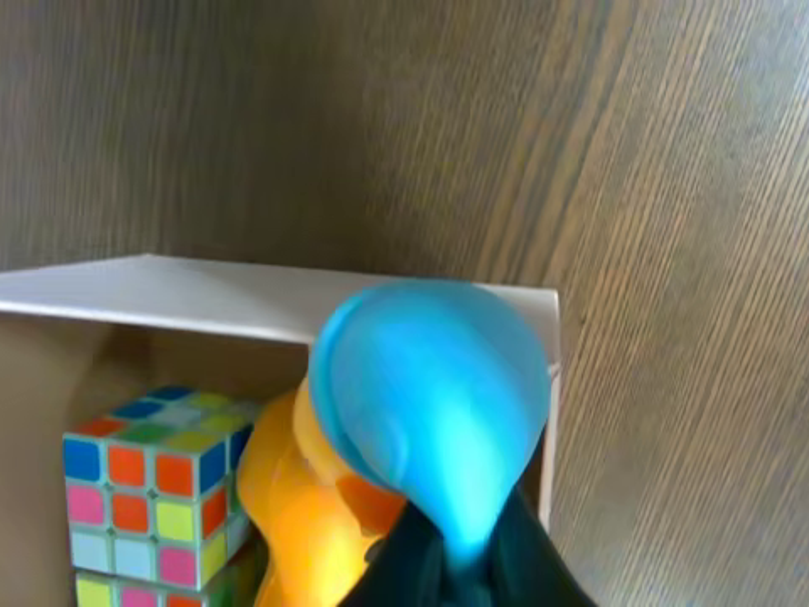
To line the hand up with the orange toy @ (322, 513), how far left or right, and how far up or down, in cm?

4.6 centimetres left, 6.3 centimetres down

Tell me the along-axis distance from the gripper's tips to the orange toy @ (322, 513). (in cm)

5.6 centimetres

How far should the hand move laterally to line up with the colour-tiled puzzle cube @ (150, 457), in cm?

11.5 centimetres left

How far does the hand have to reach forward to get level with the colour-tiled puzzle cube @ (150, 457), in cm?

8.2 centimetres

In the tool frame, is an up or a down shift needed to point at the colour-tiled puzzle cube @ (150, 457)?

down

